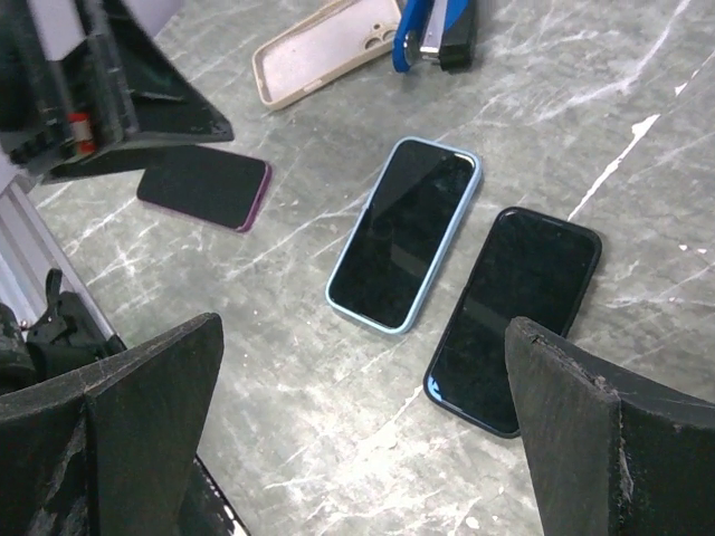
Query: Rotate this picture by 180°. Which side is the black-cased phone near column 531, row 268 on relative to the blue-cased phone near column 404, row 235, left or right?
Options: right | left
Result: left
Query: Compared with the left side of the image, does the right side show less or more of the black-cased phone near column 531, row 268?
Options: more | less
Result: more
